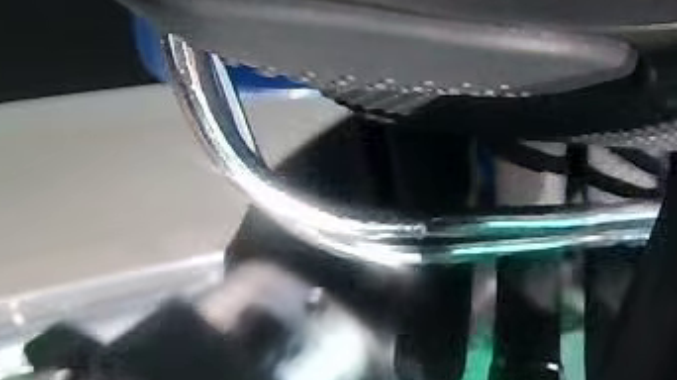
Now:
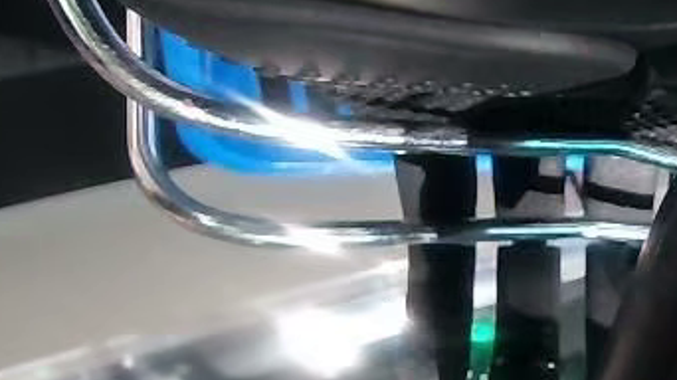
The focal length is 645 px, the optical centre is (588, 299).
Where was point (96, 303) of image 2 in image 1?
[37, 230]
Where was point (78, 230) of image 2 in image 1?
[14, 152]
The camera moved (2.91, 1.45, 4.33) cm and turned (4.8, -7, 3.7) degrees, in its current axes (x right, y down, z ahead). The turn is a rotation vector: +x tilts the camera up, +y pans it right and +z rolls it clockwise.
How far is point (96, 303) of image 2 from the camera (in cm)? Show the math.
In image 1: (37, 230)
Lens distortion: small
With the camera's turn undone = (37, 230) rotated by (-4.8, 7, -3.7) degrees = (161, 318)
Disparity in x = 161 - 96 = 65 px
Pixels from centre = 161 - 588 = -427 px
Depth = (focal length × move right - pixels from centre × move ahead) / disparity = (645 × 2.91 - (-427) × 4.33) / 65 = (1876.95 - (-1848.91)) / 65 = 3725.86 / 65 = 57.3 cm
